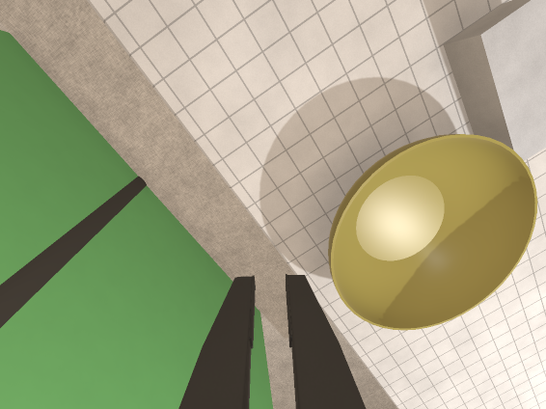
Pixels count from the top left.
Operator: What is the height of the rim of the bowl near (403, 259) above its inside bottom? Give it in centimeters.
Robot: About 4.8 centimetres.
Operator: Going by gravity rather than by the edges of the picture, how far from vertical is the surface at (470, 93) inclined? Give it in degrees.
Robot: About 0°.
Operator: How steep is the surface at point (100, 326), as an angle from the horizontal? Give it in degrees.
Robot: About 90°.
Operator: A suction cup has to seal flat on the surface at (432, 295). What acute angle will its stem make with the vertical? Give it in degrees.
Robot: About 54°.
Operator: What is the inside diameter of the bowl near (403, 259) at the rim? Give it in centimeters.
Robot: About 16.7 centimetres.
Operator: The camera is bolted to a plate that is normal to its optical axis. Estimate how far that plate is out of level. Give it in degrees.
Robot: About 22°.
